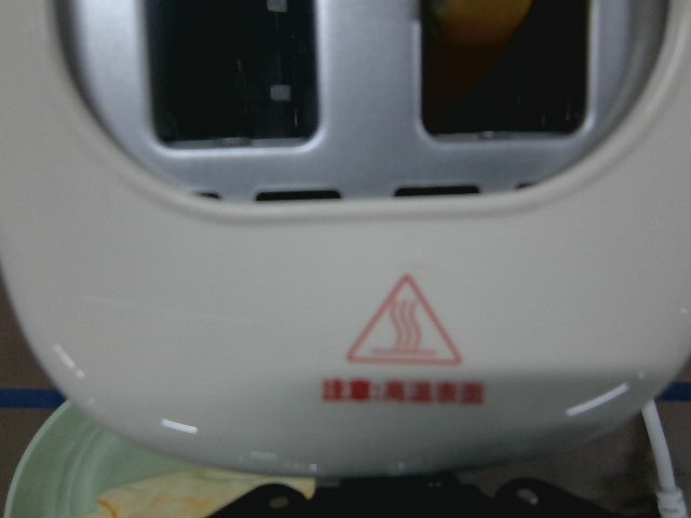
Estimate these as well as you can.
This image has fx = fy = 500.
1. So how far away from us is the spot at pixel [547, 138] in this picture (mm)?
approximately 76 mm
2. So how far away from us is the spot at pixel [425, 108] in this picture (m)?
approximately 0.083 m
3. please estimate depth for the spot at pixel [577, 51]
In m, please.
approximately 0.077 m
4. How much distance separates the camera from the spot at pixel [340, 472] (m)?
approximately 0.085 m
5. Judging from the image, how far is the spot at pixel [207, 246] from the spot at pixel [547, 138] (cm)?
approximately 5.4 cm
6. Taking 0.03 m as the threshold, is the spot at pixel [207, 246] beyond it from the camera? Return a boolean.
true
